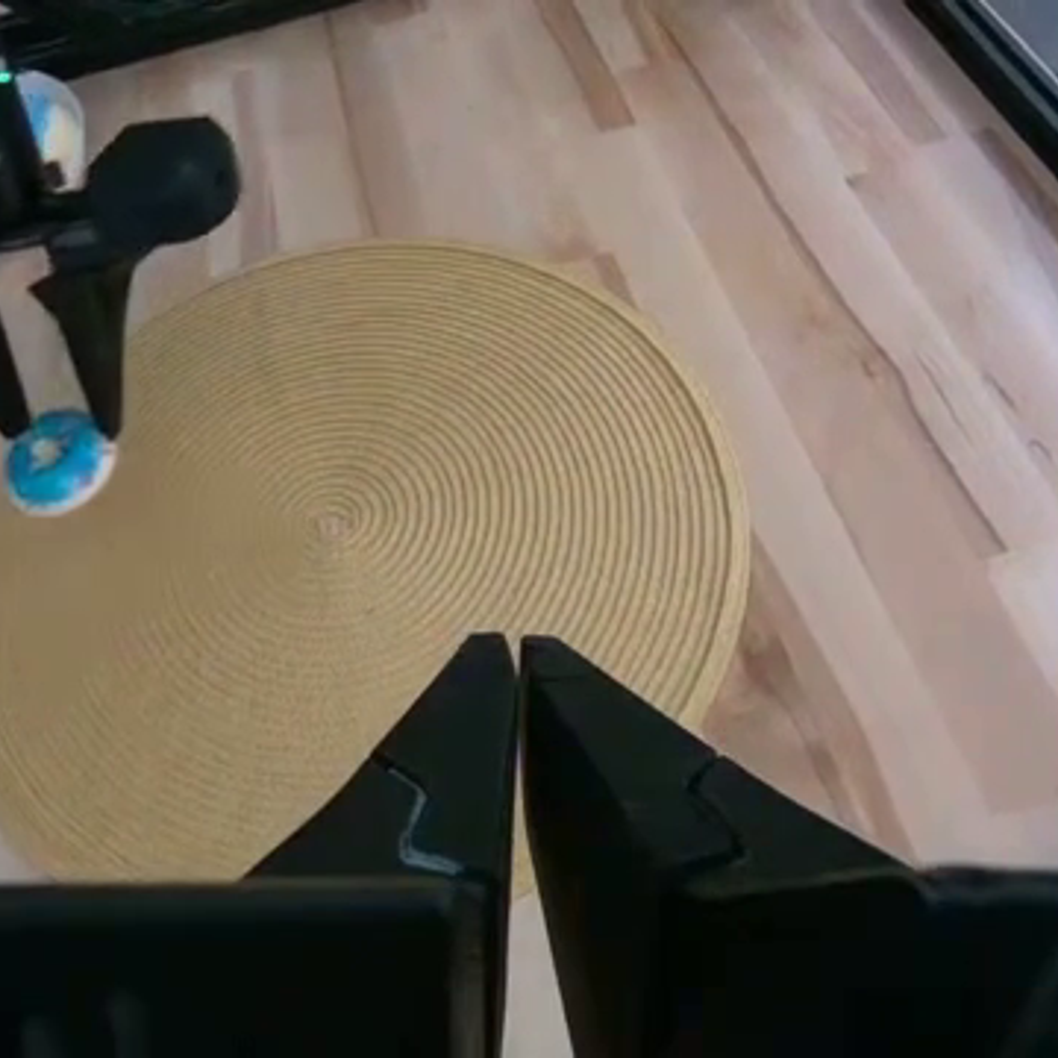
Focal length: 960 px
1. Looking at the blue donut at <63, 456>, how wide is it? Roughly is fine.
~4cm
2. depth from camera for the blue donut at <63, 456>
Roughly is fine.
~38cm
